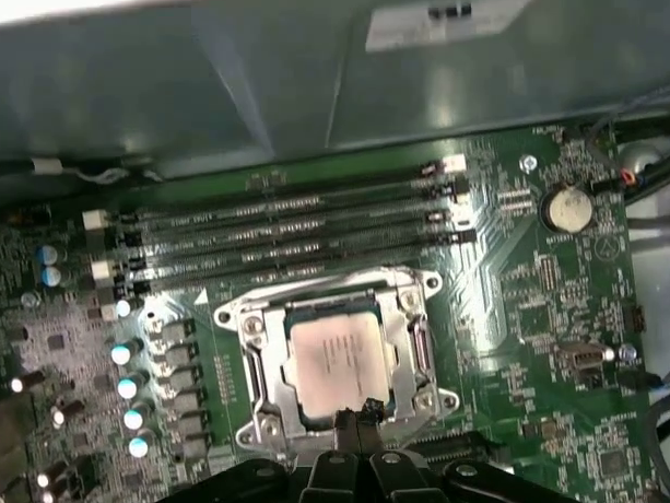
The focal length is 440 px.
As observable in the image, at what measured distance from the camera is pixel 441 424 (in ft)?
0.657

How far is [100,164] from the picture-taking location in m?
0.162

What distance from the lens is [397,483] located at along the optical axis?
0.311 ft

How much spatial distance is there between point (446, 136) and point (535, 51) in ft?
0.279

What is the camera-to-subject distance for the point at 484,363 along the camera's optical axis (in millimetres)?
202

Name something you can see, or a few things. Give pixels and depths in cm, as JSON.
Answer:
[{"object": "motherboard socket", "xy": [267, 372], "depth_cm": 19.0}, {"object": "cpu", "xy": [339, 363], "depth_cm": 18.9}]

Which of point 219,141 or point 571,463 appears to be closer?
point 219,141

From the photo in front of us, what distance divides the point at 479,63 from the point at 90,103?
0.097m

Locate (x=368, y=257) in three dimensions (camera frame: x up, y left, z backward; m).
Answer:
(-0.003, -0.015, -0.195)

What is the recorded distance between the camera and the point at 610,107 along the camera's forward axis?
19.3cm

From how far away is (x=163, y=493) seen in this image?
19.4 cm

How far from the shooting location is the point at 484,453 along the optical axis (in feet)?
0.619

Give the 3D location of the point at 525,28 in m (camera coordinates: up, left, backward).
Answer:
(0.049, -0.042, -0.095)

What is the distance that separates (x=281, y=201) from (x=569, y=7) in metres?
0.129

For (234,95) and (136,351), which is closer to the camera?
(234,95)

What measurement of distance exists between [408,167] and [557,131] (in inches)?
2.88

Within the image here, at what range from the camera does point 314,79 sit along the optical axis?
0.106 metres

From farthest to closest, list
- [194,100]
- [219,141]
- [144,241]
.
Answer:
[144,241] → [219,141] → [194,100]
